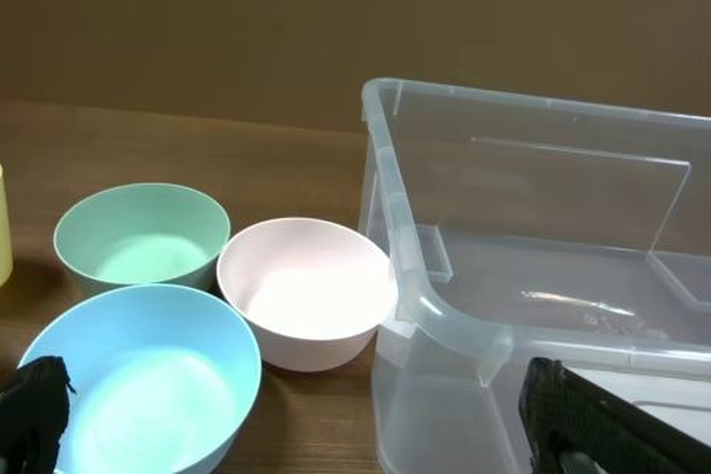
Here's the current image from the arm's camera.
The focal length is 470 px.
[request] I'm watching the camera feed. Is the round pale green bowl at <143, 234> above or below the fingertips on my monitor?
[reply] above
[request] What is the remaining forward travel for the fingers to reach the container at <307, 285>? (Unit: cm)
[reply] about 23.5 centimeters
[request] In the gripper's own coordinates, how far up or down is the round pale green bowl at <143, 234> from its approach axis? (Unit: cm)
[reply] 12.0 centimeters down
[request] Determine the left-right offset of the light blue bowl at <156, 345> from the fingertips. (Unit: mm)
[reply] 88 millimeters to the left
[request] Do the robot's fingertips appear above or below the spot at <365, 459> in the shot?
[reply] above
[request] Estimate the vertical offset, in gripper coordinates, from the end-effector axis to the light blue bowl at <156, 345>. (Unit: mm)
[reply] 132 millimeters down
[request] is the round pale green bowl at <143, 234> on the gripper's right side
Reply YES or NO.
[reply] NO
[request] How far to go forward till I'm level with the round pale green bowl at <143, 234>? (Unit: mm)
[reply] about 279 millimeters
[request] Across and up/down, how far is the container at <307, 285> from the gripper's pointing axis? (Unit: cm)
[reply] 0.7 centimeters to the right, 14.0 centimeters down
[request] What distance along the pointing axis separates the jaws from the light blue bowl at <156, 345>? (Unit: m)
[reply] about 0.157 meters
